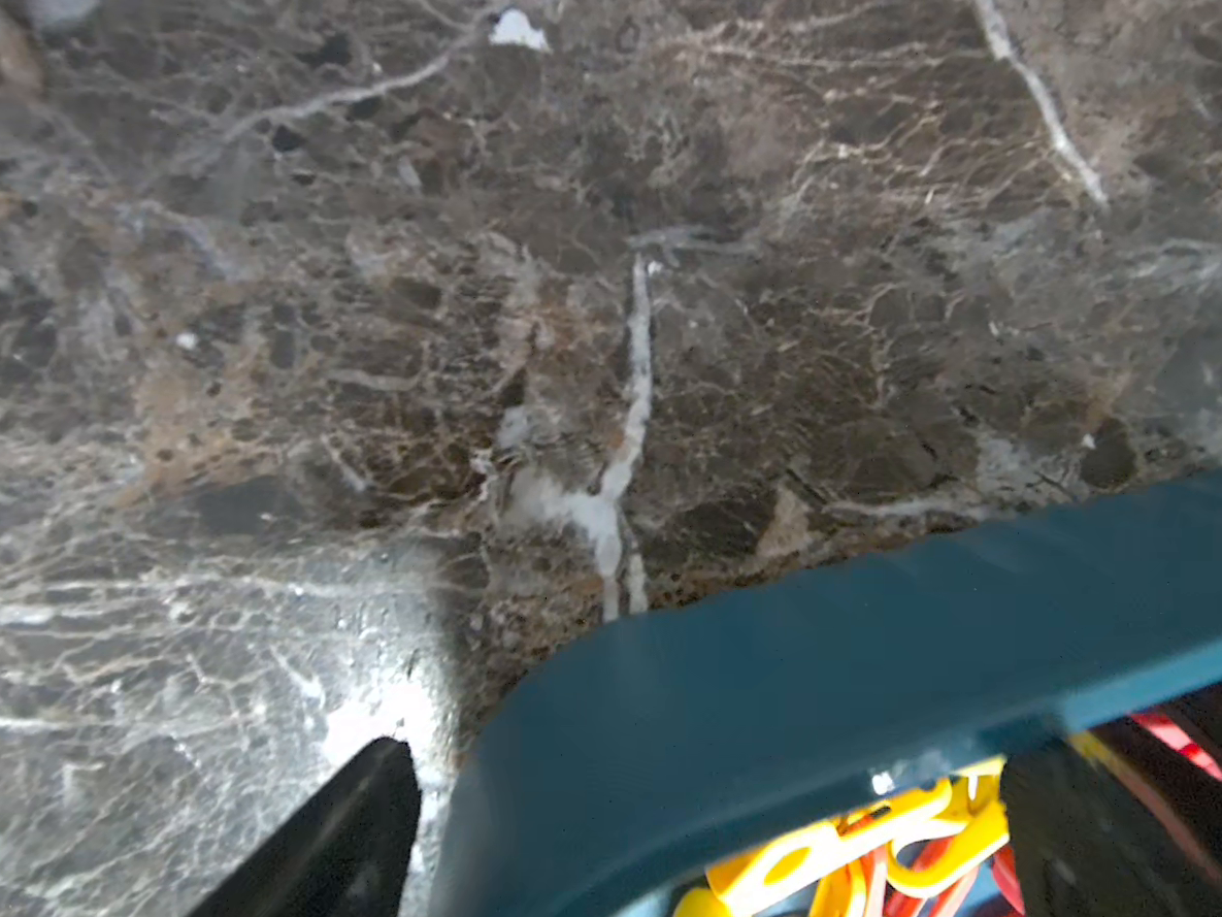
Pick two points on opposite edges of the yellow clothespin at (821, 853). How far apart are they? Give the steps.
True size: about 5.5 cm
Opposite edges: (717, 896), (951, 800)
Apparent size = sqrt((951 - 717)^2 + (896 - 800)^2) = 253 px
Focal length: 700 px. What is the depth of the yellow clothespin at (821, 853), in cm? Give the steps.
Depth = focal length * true size / apparent size = 700 * 5.5 / 253 = 15.2 cm
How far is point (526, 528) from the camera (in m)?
0.131
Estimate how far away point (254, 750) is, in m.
0.125
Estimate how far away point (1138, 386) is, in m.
0.168
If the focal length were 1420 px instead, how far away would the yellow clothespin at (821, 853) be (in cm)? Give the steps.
Depth = focal length * true size / apparent size = 1420 * 5.5 / 253 = 30.9 cm
